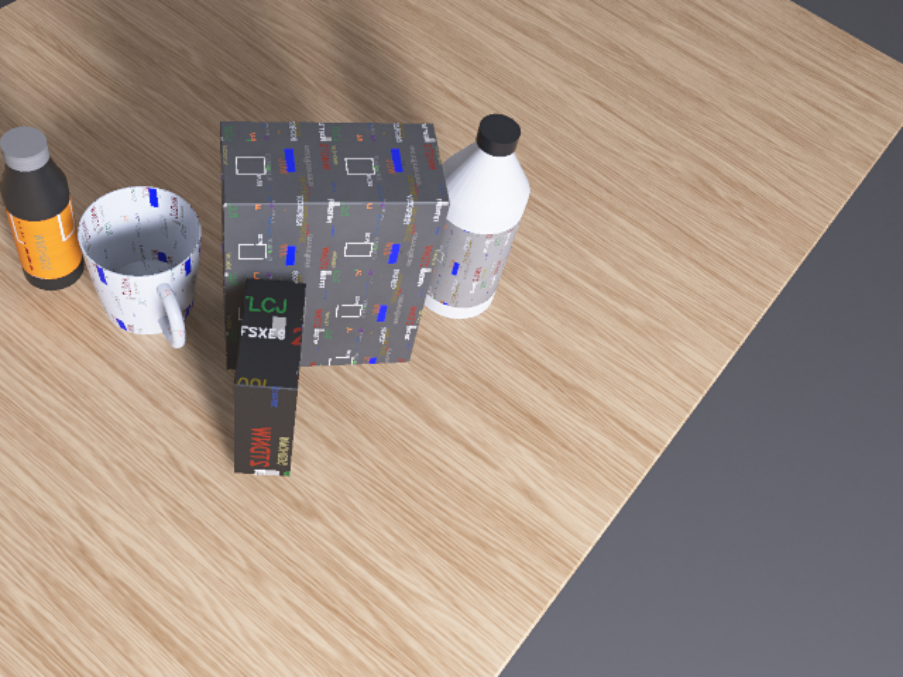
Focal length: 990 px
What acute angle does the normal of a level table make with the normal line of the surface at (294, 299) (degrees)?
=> roughly 0 degrees
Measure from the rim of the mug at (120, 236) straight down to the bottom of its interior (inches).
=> roughly 3.1 inches
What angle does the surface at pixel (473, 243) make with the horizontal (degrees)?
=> roughly 90 degrees
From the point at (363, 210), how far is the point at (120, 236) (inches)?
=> roughly 9.6 inches
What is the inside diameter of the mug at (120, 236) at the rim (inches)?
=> roughly 3.3 inches
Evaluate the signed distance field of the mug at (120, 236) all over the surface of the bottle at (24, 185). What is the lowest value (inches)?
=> roughly 0.5 inches
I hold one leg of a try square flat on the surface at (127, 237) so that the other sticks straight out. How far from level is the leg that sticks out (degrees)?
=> roughly 6 degrees
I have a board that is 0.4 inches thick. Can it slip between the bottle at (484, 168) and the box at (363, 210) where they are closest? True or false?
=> true
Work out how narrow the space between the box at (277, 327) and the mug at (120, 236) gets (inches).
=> roughly 1.7 inches
